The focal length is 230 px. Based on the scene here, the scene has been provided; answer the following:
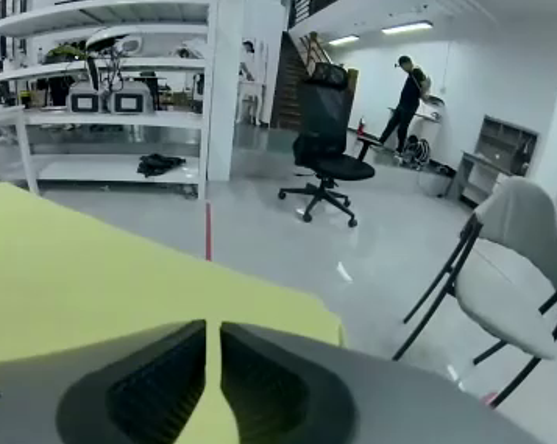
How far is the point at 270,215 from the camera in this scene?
1779 mm

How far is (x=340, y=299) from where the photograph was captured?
3.895ft

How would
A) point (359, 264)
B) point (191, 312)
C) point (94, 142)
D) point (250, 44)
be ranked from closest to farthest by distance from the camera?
point (191, 312), point (359, 264), point (94, 142), point (250, 44)

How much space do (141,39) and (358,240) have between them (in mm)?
2054

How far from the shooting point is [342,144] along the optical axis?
1979mm

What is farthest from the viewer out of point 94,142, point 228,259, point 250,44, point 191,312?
point 250,44

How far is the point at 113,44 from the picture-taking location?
3.402 ft

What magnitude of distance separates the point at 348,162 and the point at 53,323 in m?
1.938

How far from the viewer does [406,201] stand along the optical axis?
8.943 ft

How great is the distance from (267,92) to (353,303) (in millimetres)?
3558

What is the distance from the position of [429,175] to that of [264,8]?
11.373 ft

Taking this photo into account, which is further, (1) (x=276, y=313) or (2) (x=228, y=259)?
(2) (x=228, y=259)

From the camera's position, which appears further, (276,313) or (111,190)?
(111,190)

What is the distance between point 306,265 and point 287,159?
1384 mm

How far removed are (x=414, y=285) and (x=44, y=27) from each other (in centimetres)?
331.1

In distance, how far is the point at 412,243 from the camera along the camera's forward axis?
1.873 meters

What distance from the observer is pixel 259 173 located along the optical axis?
2.402 m

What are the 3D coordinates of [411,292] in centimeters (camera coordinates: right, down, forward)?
(79.0, 40.7, 134.7)

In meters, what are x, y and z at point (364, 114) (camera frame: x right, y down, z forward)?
(2.076, -2.440, 5.242)

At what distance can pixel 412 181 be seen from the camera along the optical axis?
3.039 meters

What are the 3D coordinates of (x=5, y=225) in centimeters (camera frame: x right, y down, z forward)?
(-37.2, 1.0, 18.8)

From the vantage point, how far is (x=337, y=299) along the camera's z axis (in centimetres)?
118.1

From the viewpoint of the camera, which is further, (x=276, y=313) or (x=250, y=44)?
(x=250, y=44)
